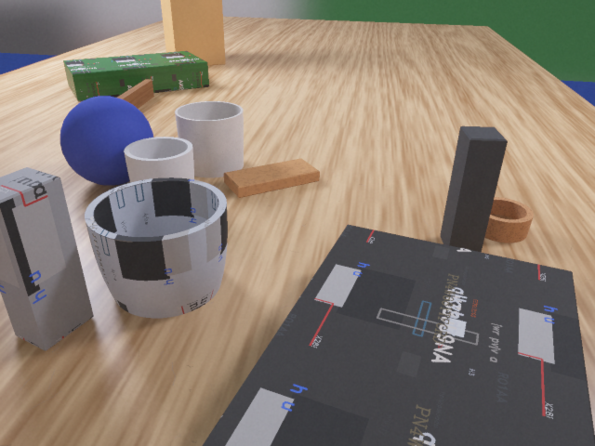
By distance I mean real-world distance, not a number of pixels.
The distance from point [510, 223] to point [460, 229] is 40 millimetres.
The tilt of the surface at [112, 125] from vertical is 38°.
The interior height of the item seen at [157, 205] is 47 millimetres.
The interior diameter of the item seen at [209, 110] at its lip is 51 millimetres.
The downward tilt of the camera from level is 29°.
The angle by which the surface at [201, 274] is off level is 84°.
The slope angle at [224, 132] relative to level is 89°.
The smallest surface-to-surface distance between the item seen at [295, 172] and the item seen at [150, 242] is 78 millimetres.
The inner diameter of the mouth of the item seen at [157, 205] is 62 millimetres.
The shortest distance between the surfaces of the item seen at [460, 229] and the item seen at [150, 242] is 133 millimetres.
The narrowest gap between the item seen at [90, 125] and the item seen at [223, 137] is 20 millimetres.
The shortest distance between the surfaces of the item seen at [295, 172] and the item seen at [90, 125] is 56 millimetres.
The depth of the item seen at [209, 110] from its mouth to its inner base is 41 millimetres.
